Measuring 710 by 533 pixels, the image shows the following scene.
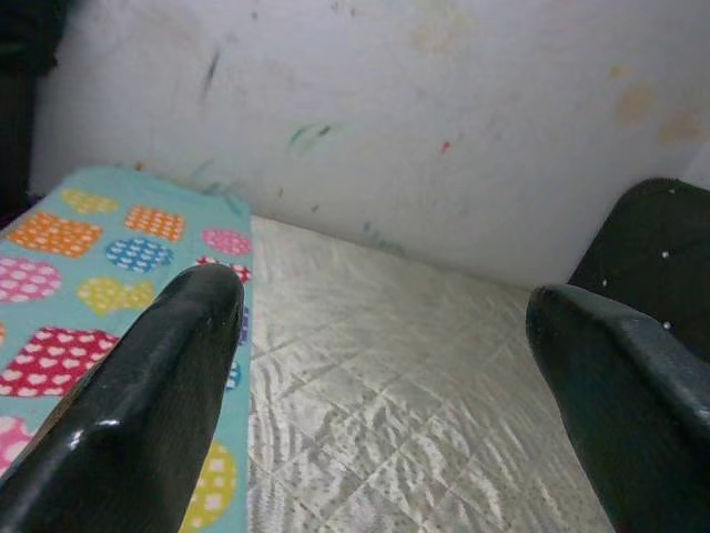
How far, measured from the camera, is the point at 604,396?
7.4 centimetres

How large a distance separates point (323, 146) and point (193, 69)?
0.396 m

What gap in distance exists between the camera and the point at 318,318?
960 mm

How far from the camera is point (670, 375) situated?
2.54 inches

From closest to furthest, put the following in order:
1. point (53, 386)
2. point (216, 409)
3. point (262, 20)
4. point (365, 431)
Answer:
point (216, 409) → point (53, 386) → point (365, 431) → point (262, 20)

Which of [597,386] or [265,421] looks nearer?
[597,386]

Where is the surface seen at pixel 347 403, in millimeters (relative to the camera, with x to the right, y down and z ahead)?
(-25, 231, 754)

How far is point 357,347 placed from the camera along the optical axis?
0.918 m

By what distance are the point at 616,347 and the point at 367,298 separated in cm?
106.6

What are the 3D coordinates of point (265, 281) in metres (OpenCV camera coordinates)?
(-0.217, 0.037, 1.011)

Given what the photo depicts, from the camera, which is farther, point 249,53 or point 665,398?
point 249,53

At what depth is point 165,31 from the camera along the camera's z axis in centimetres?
112.3

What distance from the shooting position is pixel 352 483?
0.611 metres

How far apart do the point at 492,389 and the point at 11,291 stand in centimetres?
88.7

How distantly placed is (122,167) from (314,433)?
3.165 feet

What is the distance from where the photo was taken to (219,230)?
1124 mm

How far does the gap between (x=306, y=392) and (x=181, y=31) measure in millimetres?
959

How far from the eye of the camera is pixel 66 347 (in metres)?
0.627

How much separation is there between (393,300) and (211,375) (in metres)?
1.106

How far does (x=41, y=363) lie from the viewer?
1.931 ft

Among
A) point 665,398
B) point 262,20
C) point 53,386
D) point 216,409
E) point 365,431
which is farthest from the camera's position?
point 262,20

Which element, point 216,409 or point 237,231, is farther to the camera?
point 237,231

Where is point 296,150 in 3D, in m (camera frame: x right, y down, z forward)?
(-0.192, -0.334, 1.317)
